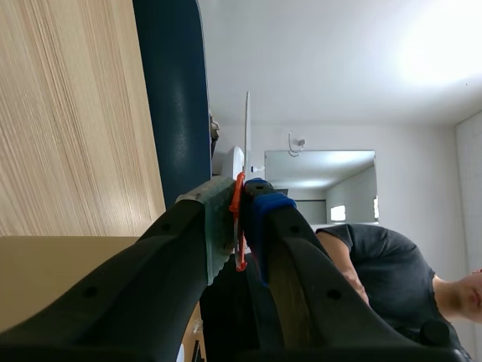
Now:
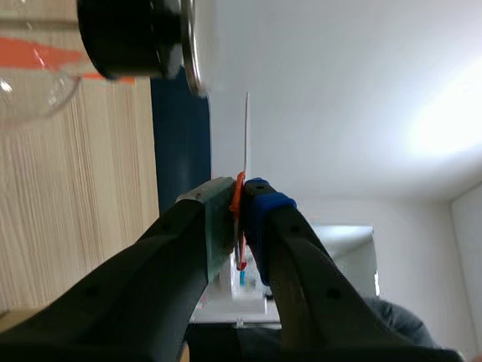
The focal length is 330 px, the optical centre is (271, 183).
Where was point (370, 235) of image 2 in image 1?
[372, 160]
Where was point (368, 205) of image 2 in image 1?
[370, 130]
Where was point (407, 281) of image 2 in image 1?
[406, 205]
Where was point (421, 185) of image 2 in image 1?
[426, 109]
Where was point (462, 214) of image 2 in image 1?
[465, 138]
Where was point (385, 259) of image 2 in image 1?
[385, 184]
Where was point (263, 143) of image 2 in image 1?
[262, 66]
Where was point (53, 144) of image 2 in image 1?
[19, 66]
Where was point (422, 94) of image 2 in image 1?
[436, 6]
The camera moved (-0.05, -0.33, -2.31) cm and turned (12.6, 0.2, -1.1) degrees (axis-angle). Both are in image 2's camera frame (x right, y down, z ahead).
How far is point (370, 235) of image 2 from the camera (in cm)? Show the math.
In image 1: (372, 160)
Lens distortion: small
Corrected for the turn = (372, 160) rotated by (-12.6, -0.2, 1.1) degrees = (371, 235)
Disparity in x = 371 - 370 = 1 px, too small to triangulate
Depth ≈ 296.7 cm
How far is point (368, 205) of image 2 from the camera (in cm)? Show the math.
In image 1: (370, 130)
Lens distortion: small
Corrected for the turn = (370, 130) rotated by (-12.6, -0.2, 1.1) degrees = (368, 205)
Disparity in x = 368 - 368 = 0 px, too small to triangulate
Depth ≈ 302.7 cm
